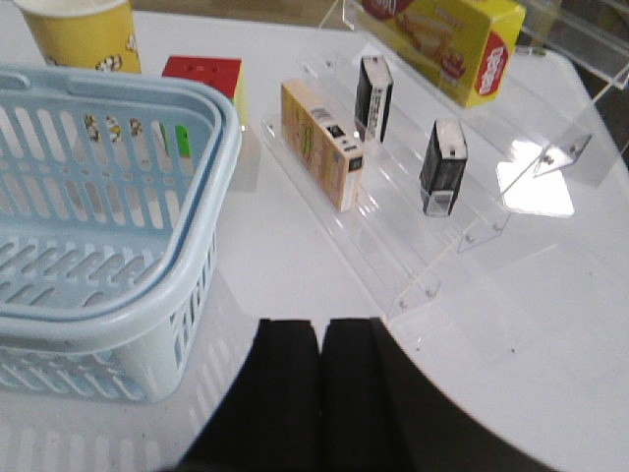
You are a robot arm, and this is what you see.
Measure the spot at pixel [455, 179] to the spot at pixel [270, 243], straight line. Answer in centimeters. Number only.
20.5
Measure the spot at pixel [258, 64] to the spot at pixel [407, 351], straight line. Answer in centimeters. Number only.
51.1
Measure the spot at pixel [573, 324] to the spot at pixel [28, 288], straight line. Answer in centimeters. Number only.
51.8
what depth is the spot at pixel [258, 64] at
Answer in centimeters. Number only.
75.8
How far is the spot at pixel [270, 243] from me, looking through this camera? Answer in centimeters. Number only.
51.8
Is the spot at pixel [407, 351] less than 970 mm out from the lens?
yes
